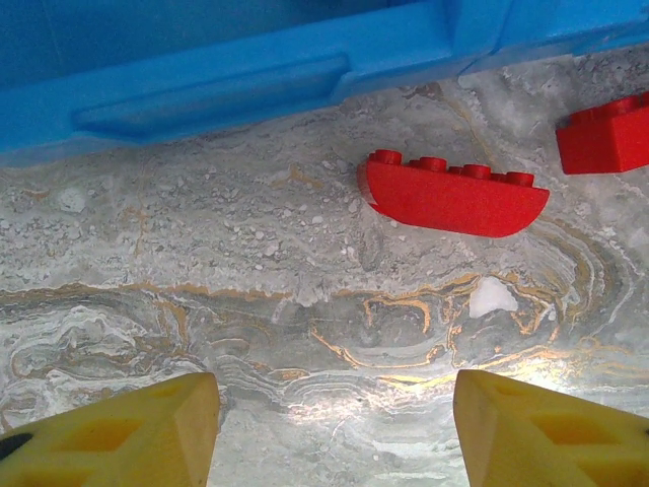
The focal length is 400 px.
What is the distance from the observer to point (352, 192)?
0.535 ft

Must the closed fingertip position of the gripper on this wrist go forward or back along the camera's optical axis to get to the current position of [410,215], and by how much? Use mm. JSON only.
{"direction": "forward", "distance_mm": 41}

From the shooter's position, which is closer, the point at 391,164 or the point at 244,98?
the point at 244,98

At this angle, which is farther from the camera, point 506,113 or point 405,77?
point 506,113

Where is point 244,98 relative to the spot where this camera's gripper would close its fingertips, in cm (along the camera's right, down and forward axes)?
(-2.5, -7.5, 1.7)

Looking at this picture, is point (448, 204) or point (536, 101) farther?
point (536, 101)

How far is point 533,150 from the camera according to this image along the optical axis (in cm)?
16.3

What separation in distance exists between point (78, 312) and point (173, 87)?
0.119 metres

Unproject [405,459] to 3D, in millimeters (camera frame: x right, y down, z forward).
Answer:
(35, 99, 182)

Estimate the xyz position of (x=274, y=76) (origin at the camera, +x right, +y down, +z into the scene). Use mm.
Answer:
(-14, -42, 100)

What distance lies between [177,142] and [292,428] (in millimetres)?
132

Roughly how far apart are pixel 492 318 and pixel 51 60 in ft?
0.672

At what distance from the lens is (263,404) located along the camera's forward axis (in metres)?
0.176

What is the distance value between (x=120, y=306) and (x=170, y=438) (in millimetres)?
116

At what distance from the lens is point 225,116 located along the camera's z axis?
12.4 cm

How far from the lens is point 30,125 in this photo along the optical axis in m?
0.095

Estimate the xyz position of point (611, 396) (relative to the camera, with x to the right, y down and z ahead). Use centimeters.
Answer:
(13.0, 7.0, 18.1)

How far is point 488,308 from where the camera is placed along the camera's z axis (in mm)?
173

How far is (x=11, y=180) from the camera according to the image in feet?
0.517

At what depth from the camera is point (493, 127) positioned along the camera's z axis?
16.1cm

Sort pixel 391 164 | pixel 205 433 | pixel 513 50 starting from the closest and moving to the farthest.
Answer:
pixel 205 433, pixel 513 50, pixel 391 164

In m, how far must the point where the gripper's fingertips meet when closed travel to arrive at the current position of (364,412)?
0.095

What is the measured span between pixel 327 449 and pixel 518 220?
12.9 cm

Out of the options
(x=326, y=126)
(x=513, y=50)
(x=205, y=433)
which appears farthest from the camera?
(x=326, y=126)

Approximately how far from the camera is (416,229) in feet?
0.546

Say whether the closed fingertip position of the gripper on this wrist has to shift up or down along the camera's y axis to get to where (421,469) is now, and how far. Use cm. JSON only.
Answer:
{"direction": "down", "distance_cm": 6.9}

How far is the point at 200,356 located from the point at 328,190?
0.090 meters
